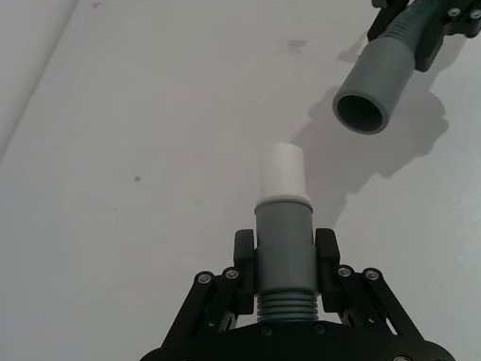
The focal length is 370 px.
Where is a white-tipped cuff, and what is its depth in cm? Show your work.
Location: (282, 209)
Endpoints: (256, 233), (313, 231)
Size in pixels = sqrt((313 - 256)^2 + (233 - 231)^2) = 57 px
True size ≈ 2.2 cm
Distance from the camera = focal length * true size / size in pixels = 370 * 2.2 / 57 = 14.3 cm
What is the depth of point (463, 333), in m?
0.198
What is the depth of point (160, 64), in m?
0.352
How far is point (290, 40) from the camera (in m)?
0.344
